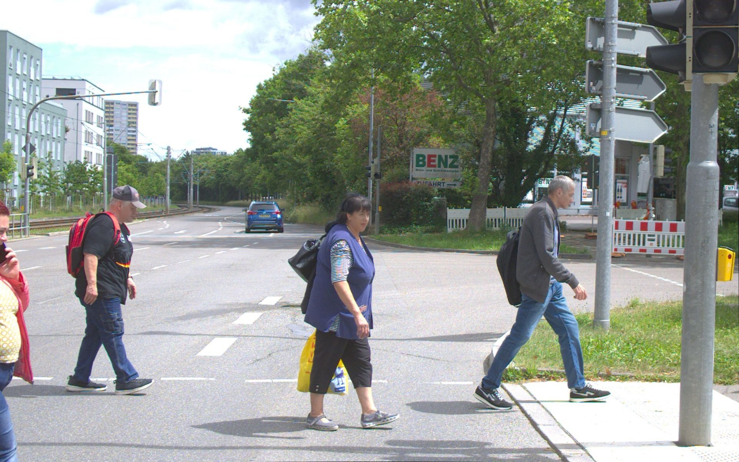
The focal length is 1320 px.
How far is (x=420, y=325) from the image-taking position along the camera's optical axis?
16.2m

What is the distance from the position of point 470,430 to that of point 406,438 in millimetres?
570

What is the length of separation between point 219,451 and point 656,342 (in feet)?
20.5

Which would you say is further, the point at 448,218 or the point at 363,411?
the point at 448,218

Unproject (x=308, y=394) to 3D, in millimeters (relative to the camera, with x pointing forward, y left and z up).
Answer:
(9137, 405, -1155)

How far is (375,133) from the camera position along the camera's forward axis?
59812mm

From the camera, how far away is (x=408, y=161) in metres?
60.1

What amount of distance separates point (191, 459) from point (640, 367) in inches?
193

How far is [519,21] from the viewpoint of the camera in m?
41.7

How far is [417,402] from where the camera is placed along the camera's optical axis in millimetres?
10366

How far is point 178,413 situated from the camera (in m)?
9.57

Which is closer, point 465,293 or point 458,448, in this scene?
point 458,448

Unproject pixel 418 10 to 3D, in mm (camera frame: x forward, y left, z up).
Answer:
(43145, -1704, 7026)

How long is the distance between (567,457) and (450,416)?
1.76m

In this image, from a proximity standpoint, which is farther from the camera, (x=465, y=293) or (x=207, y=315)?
(x=465, y=293)

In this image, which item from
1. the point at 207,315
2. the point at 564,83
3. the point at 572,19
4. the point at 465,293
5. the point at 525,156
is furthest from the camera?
the point at 525,156

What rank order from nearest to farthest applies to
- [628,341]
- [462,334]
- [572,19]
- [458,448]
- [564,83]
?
[458,448]
[628,341]
[462,334]
[572,19]
[564,83]

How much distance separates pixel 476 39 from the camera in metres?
47.5

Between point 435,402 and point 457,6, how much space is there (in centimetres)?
3860

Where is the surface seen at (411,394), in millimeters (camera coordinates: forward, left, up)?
(10650, -359, -1346)

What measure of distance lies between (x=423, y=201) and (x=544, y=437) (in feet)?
147

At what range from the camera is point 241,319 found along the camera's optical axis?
53.8 feet

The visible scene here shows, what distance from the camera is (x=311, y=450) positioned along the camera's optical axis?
326 inches
